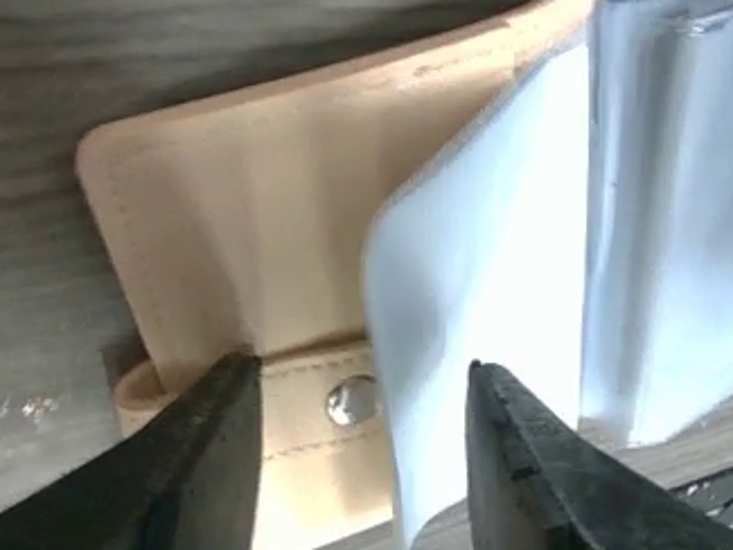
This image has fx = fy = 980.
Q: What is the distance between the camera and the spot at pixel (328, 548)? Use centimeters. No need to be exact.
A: About 20 centimeters.
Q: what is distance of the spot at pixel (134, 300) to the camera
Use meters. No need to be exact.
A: 0.13 meters from the camera.
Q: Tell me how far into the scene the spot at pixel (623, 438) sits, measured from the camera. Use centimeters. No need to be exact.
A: Around 19 centimeters.
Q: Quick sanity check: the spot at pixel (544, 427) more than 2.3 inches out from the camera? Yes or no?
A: Yes.
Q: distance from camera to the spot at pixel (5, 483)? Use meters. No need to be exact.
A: The depth is 0.15 meters.
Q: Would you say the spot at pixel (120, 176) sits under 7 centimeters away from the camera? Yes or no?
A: No.
